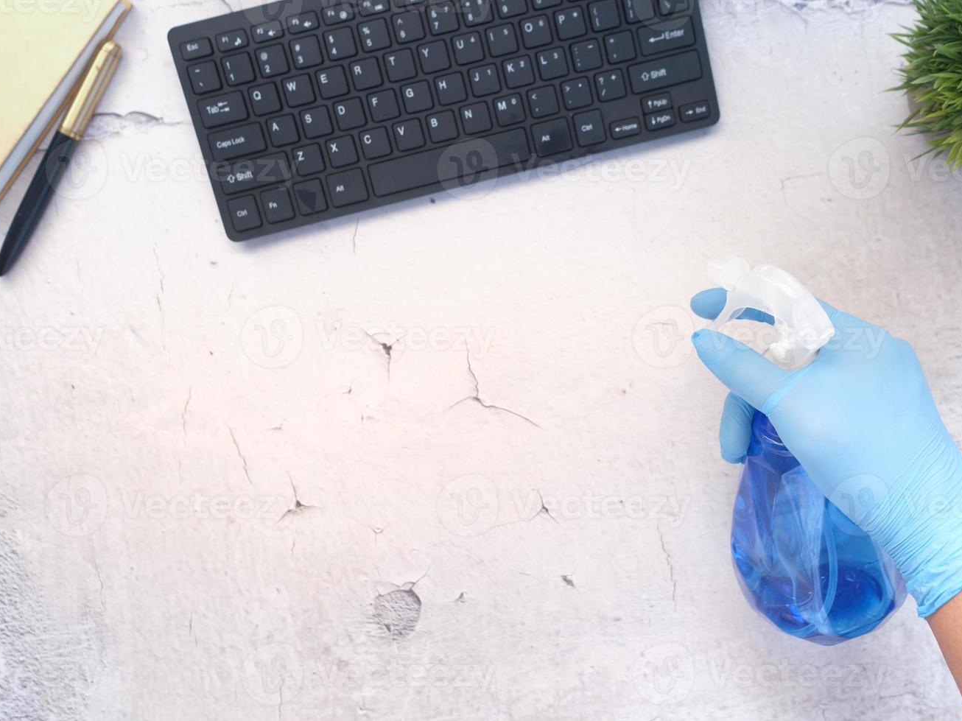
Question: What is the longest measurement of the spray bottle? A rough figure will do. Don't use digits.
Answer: Two hundred two millimetres

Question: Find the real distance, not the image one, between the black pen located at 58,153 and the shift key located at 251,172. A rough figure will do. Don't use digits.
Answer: One hundred nine millimetres

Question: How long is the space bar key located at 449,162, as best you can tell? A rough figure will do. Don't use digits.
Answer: Eighty-five millimetres

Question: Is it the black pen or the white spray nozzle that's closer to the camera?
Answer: The white spray nozzle

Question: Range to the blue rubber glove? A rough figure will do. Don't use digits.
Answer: Four hundred sixty millimetres

